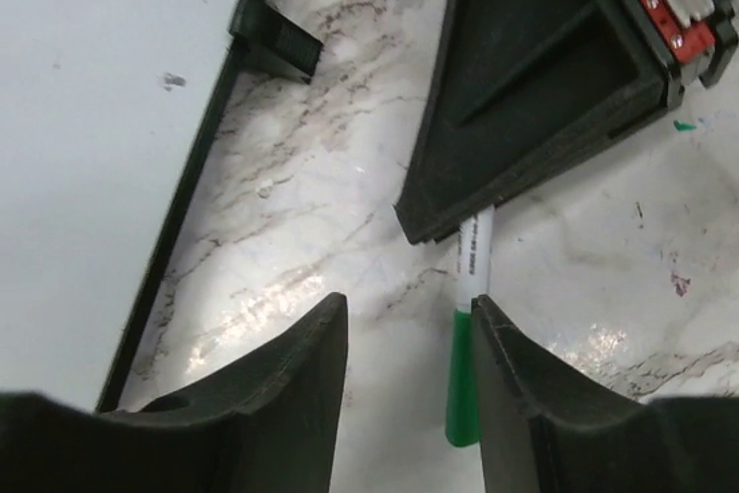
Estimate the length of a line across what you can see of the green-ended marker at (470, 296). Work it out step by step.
True size ≈ 7.2 cm
Edges: (461, 447), (475, 215)
Size in pixels = √((475 − 461)² + (447 − 215)²) = 232 px
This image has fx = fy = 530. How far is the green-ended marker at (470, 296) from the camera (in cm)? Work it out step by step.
Distance from the camera = focal length × true size / size in pixels = 530 × 7.2 / 232 = 16.4 cm
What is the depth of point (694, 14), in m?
0.105
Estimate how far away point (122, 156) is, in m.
0.148
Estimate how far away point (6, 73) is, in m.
0.129
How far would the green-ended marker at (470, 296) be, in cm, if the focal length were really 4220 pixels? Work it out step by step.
Distance from the camera = focal length × true size / size in pixels = 4220 × 7.2 / 232 = 131.0 cm
